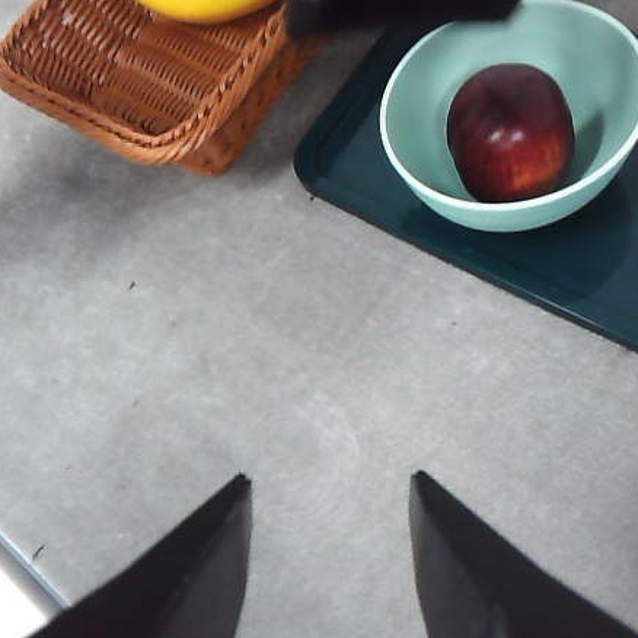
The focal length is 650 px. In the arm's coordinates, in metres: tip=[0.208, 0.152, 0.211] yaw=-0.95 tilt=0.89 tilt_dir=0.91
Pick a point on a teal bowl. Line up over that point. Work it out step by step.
Teal bowl: at (564, 37)
Spot straight below the gripper: (470, 597)
Gap right in the image ≈ 0.077 m
Gap up in the image ≈ 0.250 m
Image right, in the arm's axes = (cos(yaw), sin(yaw)) = (cos(-0.95), sin(-0.95)) = (0.582, -0.813)
Image up, in the arm's axes = (-sin(yaw), cos(yaw)) = (0.813, 0.582)
Move = gap right × image right + gap up × image up = 0.077 × (0.582, -0.813) + 0.250 × (0.813, 0.582) = (0.248, 0.083) m
Goal = tip + move = (0.208, 0.152) + (0.248, 0.083) = (0.456, 0.235) m
Distance to move = √(0.248² + 0.083²) = 0.262 m
Lined up to begin with (within 0.02 m)? 0.262 ≥ 0.02, so no
